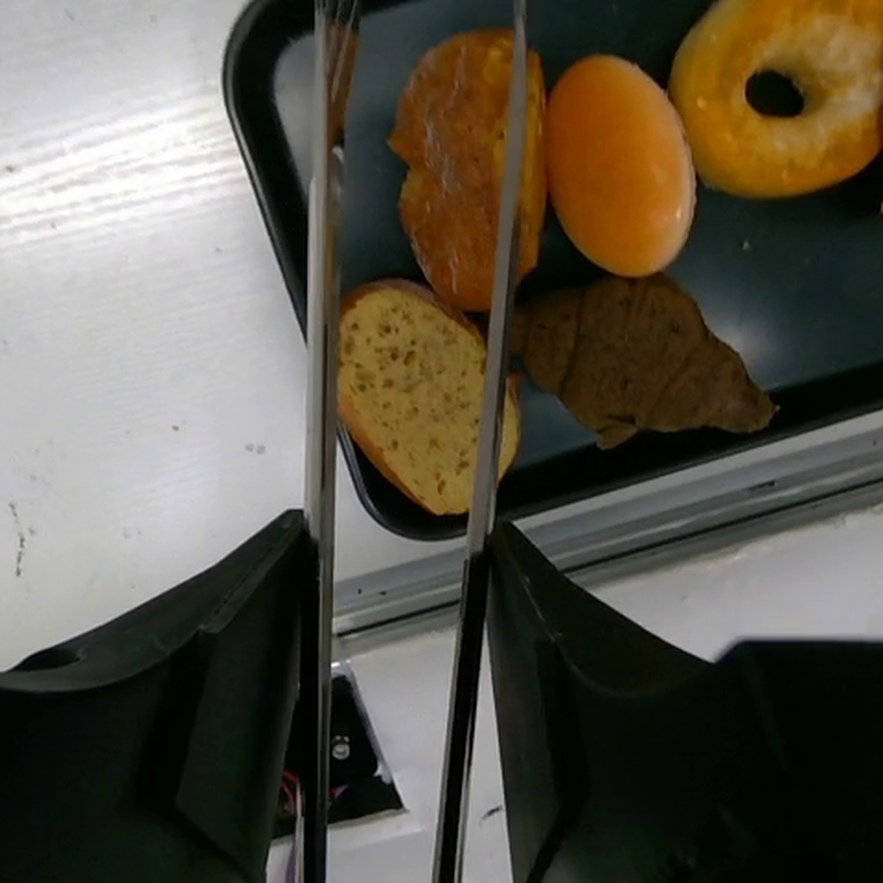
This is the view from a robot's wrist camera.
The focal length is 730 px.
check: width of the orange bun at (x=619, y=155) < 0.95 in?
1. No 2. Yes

1

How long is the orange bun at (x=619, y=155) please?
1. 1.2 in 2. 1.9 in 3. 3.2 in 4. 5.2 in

3

